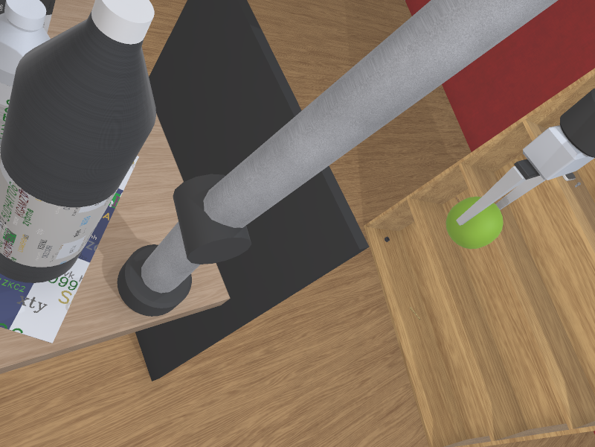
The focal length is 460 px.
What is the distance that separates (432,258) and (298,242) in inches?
41.34

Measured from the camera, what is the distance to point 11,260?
1.356 ft

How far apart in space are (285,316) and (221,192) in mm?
1119

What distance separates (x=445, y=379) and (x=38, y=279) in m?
1.59

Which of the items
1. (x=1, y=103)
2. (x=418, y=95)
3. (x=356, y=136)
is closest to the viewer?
(x=418, y=95)

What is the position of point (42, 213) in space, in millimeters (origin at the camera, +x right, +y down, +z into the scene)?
(-192, -8, 348)

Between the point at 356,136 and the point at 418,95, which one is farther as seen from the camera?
the point at 356,136

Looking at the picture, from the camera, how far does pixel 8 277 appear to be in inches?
17.33

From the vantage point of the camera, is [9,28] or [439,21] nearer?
[439,21]

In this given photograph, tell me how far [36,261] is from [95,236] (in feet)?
0.33

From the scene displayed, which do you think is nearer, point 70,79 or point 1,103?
point 70,79

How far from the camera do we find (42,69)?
0.893 feet

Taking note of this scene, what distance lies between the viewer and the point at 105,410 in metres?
1.04

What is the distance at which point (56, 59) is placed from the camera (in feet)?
0.88

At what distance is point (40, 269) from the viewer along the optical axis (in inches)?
16.84

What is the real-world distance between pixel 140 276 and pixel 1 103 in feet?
0.69

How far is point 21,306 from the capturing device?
436mm

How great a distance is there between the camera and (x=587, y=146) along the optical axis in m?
0.52

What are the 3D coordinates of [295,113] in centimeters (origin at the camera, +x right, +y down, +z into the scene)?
(-0.3, -15.3, 64.4)

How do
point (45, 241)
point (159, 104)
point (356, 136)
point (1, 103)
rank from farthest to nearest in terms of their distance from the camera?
point (159, 104) → point (1, 103) → point (45, 241) → point (356, 136)

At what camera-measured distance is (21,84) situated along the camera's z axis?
0.911ft

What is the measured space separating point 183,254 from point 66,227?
9.8 cm

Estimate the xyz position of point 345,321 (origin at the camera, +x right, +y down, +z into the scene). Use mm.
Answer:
(164, 335, 1577)
